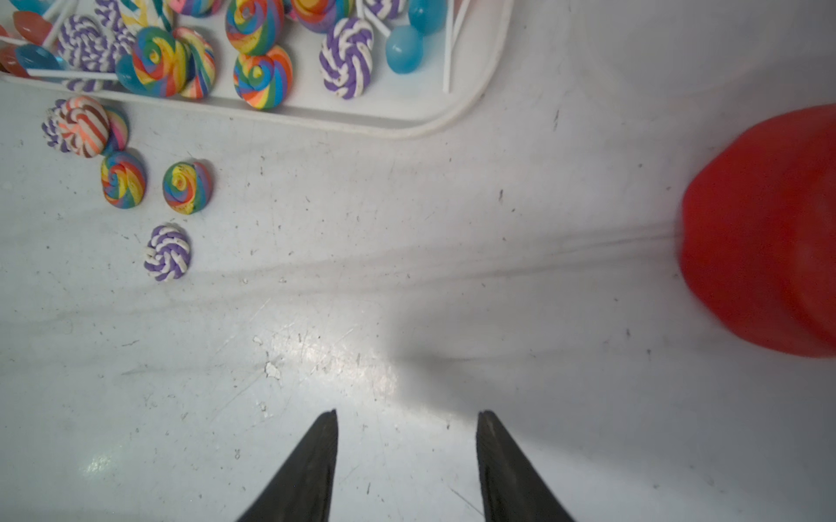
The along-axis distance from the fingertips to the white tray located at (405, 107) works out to 0.070 m.
